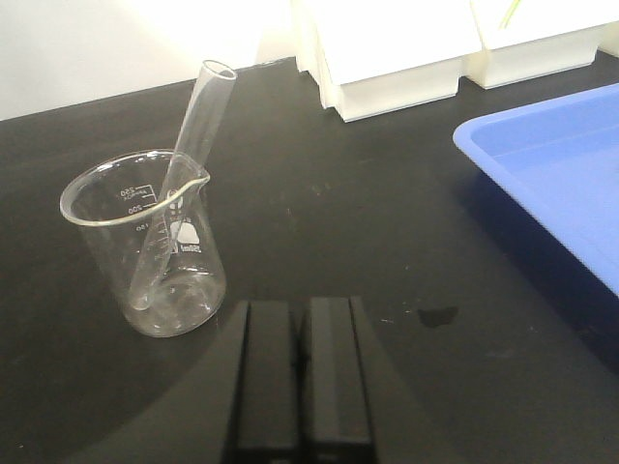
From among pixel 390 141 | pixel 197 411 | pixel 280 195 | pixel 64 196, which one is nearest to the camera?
pixel 197 411

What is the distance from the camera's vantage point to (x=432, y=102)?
51.7 cm

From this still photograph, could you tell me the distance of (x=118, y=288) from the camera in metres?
0.284

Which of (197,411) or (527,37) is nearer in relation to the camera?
(197,411)

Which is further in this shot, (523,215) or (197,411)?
(523,215)

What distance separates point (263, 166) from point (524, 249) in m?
0.242

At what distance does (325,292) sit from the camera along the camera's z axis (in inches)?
12.40

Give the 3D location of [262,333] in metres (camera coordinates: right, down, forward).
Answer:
(-0.008, 0.025, 0.096)

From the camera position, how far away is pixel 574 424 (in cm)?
22.4

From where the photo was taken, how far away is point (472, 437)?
0.227 meters

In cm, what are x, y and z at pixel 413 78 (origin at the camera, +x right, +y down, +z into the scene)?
(11.7, -13.6, 49.4)

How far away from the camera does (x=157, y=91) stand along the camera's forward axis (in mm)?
681

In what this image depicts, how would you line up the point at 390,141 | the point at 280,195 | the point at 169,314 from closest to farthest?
the point at 169,314
the point at 280,195
the point at 390,141

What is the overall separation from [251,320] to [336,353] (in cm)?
2.1

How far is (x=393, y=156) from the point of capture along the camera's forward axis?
44.2 cm

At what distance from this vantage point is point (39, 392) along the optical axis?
0.932 ft

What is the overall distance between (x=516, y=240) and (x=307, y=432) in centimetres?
29.6

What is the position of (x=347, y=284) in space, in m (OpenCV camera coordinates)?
(0.032, 0.050, 0.318)

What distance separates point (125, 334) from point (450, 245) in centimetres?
22.8

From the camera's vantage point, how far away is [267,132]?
1.698 ft

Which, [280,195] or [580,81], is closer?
[280,195]

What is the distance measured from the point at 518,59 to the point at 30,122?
614 millimetres

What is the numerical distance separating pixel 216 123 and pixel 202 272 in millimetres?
97
